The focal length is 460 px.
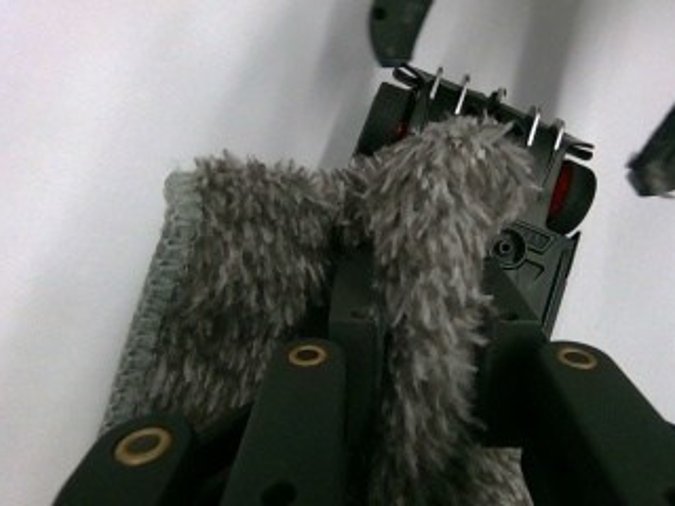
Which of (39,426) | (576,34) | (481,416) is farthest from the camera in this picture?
(576,34)

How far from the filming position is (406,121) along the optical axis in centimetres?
10.9

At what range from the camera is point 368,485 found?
7.1 cm

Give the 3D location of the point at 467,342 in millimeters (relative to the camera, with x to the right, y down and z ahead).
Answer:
(20, 14, 70)

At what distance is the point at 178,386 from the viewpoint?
0.276 feet

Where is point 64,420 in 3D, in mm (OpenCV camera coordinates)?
(-76, 47, 134)

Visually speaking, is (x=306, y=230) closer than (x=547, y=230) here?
Yes

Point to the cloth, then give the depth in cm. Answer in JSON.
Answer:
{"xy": [422, 262], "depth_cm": 7.2}

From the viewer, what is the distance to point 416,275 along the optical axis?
7.2 cm

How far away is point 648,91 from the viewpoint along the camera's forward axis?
0.18 metres

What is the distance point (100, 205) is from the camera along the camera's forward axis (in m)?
0.15

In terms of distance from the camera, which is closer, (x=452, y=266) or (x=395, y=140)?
(x=452, y=266)

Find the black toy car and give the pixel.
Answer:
(515,211)

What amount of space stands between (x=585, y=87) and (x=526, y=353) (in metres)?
0.15

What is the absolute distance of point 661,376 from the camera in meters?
0.15

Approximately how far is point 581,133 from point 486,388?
141mm

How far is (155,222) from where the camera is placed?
0.15m

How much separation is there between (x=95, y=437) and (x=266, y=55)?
5.29 inches
